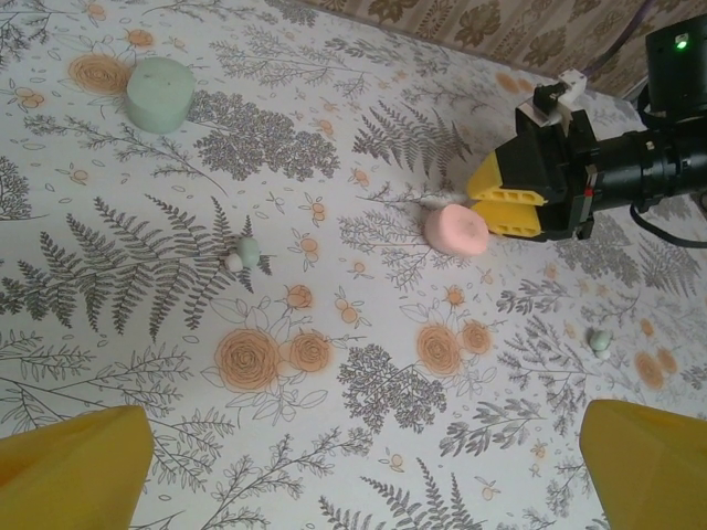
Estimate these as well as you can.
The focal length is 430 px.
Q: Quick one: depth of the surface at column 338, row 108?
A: Approximately 0.42 m.
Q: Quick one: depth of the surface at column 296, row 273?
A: Approximately 0.31 m.
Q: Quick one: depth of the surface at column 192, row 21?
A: Approximately 0.38 m.
